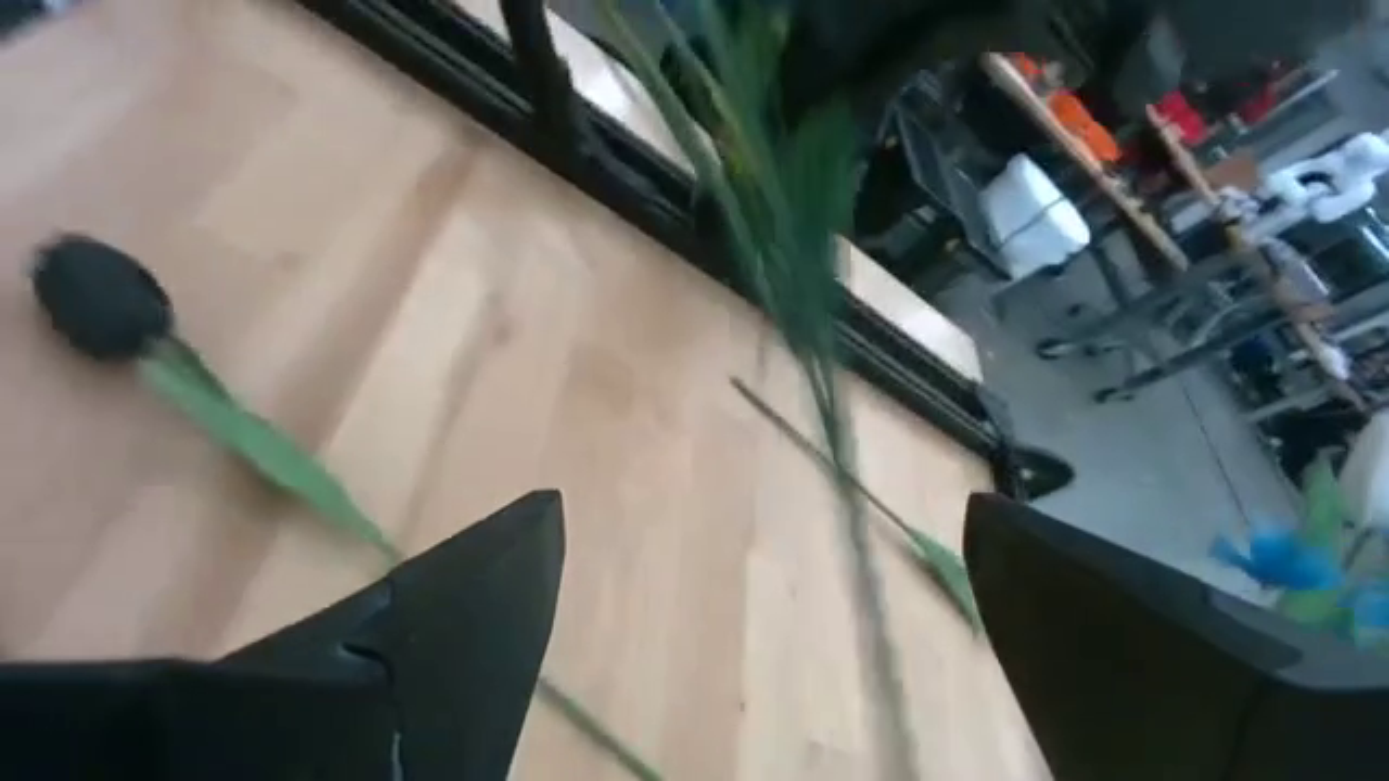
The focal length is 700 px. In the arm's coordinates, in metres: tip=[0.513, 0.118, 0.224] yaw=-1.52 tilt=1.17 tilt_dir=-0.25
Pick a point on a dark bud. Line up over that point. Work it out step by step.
Dark bud: at (98, 293)
Where the gripper would land: below the image
Gap right in the image ≈ -0.146 m
Gap up in the image ≈ 0.132 m
Image right, in the arm's axes = (cos(yaw), sin(yaw)) = (cos(-1.52), sin(-1.52)) = (0.051, -0.999)
Image up, in the arm's axes = (-sin(yaw), cos(yaw)) = (0.999, 0.051)
Move = gap right · image right + gap up · image up = -0.146 · (0.051, -0.999) + 0.132 · (0.999, 0.051) = (0.124, 0.153) m
New position = tip + move = (0.513, 0.118) + (0.124, 0.153) = (0.637, 0.271) m
Length of the move = √(0.124² + 0.153²) = 0.197 m
Already lined up (within 0.02 m)? 0.197 ≥ 0.02, so no
